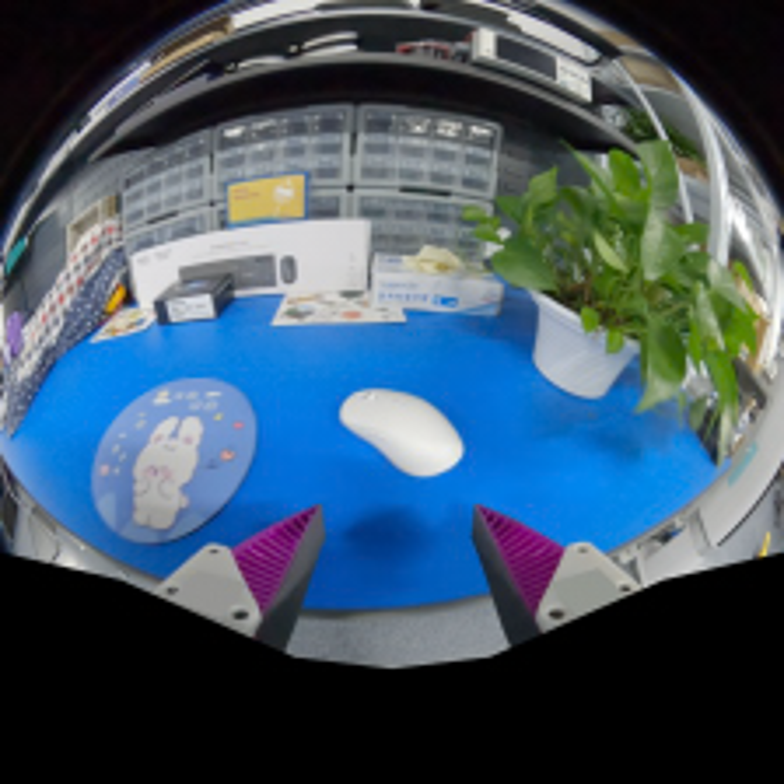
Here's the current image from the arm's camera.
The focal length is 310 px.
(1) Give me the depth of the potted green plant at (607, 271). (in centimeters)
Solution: 24.6 cm, roughly.
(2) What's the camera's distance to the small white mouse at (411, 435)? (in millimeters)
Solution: That's 249 mm.
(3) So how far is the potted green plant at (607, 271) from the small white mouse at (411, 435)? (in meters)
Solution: It comes to 0.268 m.
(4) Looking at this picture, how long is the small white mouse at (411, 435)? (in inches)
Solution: around 4.3 in
